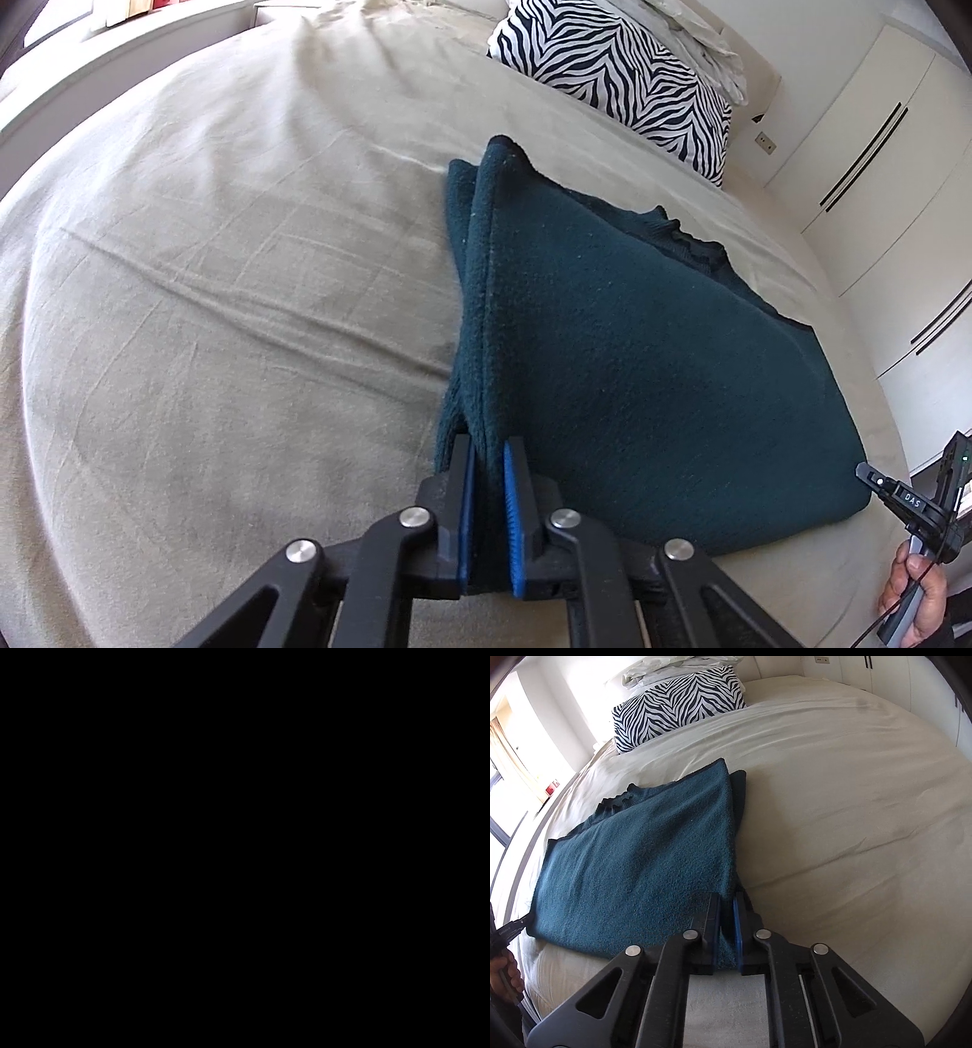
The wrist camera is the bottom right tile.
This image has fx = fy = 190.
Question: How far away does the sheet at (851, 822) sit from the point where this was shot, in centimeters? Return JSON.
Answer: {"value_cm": 15.4}

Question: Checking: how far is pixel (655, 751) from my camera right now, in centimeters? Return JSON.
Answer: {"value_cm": 43.6}

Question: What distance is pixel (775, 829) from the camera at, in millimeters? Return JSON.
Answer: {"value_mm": 176}

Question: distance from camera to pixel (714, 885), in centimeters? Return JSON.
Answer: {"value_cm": 14.0}

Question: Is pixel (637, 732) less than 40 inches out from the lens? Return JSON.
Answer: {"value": true}

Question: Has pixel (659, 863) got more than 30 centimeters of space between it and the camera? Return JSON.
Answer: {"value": false}

